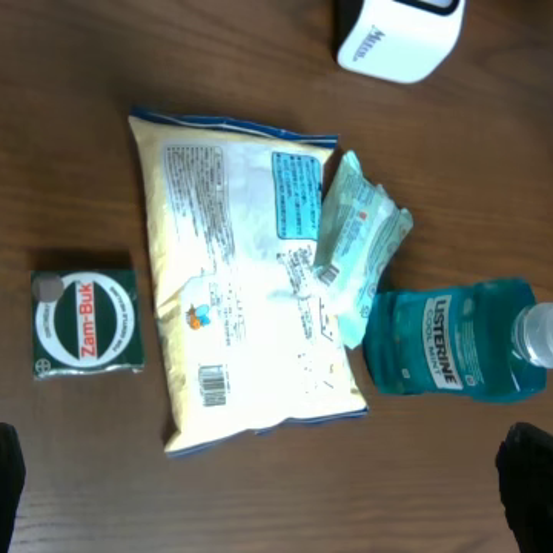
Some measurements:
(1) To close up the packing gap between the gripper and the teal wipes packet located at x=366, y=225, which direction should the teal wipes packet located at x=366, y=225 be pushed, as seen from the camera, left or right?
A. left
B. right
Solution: A
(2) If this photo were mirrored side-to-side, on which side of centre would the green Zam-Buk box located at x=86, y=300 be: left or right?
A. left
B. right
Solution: B
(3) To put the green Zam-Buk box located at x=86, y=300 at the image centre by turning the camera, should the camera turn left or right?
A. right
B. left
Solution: B
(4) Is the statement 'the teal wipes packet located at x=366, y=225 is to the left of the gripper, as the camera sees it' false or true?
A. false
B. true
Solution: A
